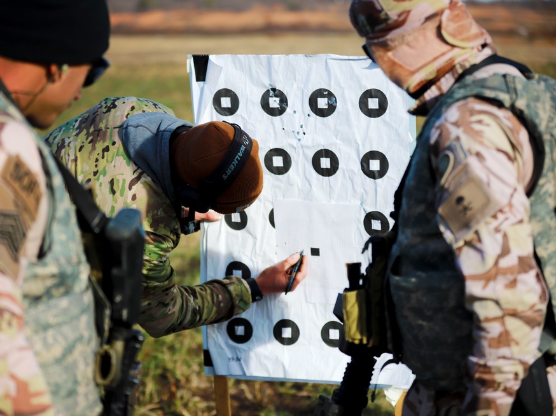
How broad is the white target paper @ (302,202)?
(a) 1.07 m
(b) 0.51 m
(c) 4.69 m
(d) 2.24 m
(b)
The length of the ear protection headband @ (218,174) is what?
(a) 0.14 m
(b) 0.22 m
(b)
How long do you think the white target paper @ (302,202) is?
(a) 2.06 m
(b) 1.35 m
(c) 0.89 m
(d) 3.15 m
(c)
teleop here, will the black pen @ (294,273) fit between the pads at 0.03 m open?
(a) Yes
(b) No
(a)
How much distance separates the camera from the white target paper @ (302,202)?
(a) 8.75 m
(b) 4.82 m
(c) 2.65 m
(d) 1.46 m
(c)
